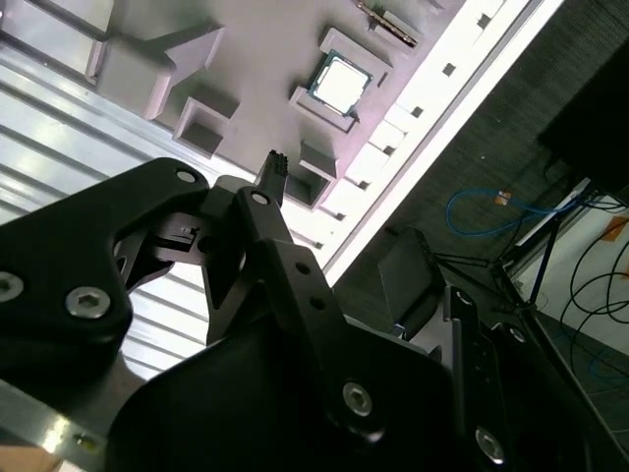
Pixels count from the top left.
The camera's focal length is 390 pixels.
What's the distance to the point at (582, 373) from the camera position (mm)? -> 1690 mm.
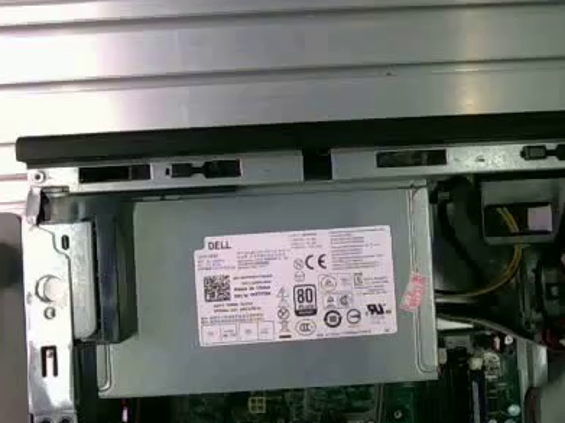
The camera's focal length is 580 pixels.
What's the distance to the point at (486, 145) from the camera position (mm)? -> 219 mm.
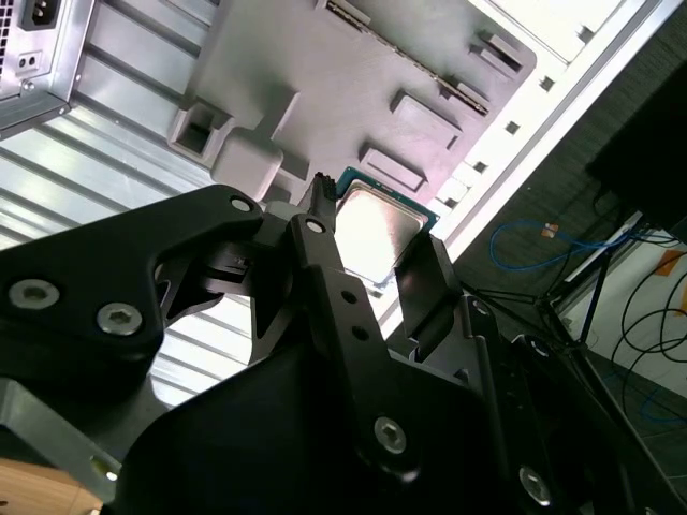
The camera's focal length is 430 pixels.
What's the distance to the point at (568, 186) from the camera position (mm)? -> 1278 mm.
